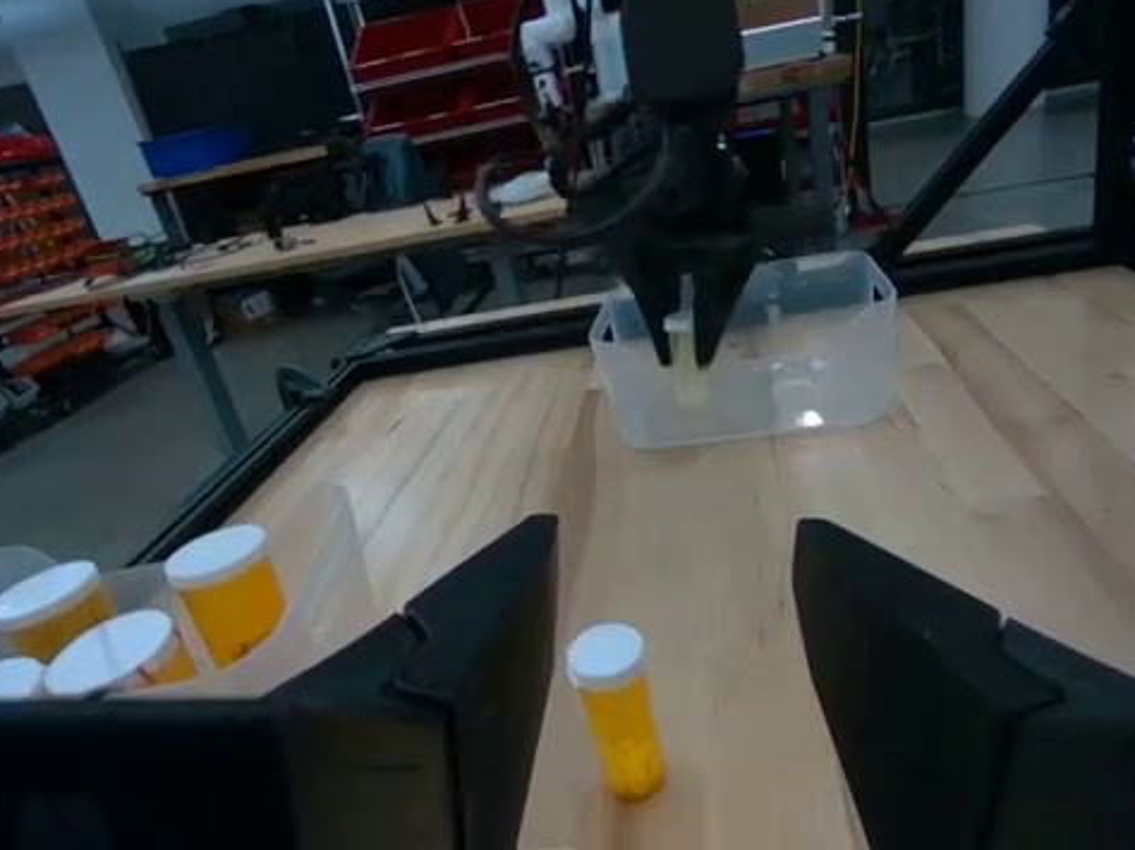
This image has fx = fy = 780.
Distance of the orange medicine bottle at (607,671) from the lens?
about 10.1 inches
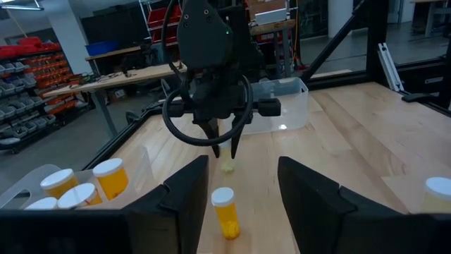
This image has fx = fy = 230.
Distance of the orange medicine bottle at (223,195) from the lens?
about 10.4 inches
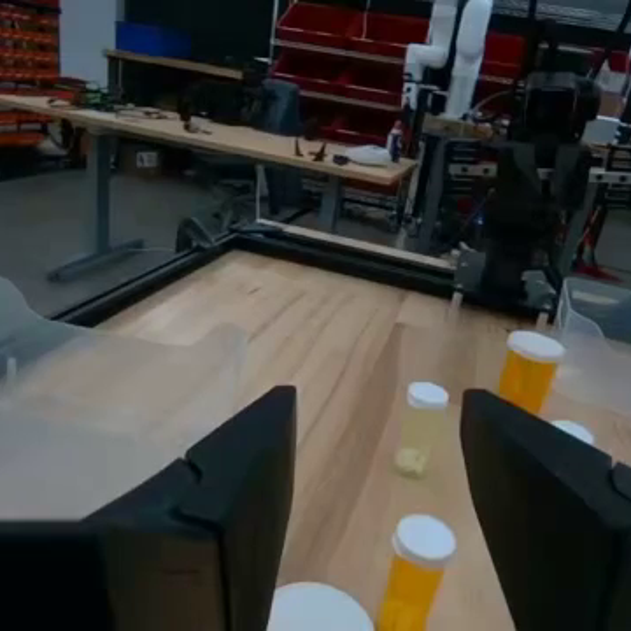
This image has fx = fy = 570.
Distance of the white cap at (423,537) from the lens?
about 9.8 inches
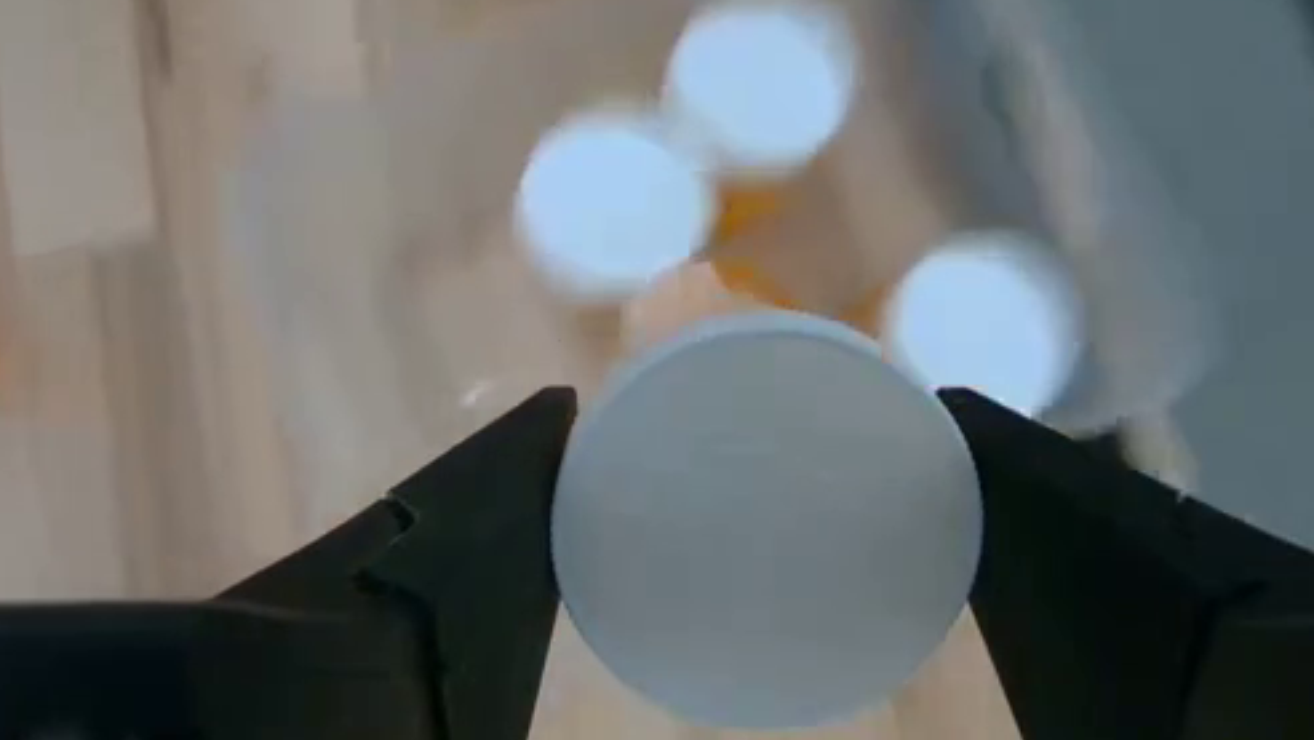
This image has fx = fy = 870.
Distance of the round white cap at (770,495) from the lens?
about 3.3 inches
